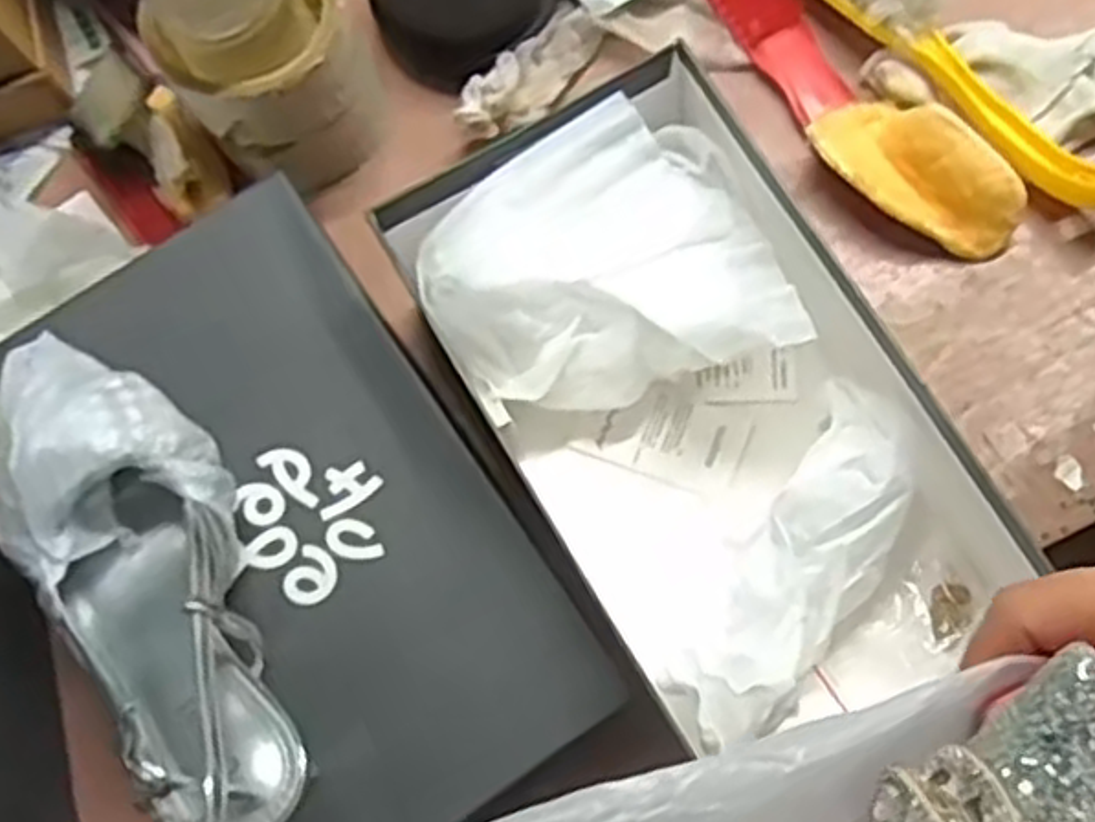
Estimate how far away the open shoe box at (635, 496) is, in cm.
49.9
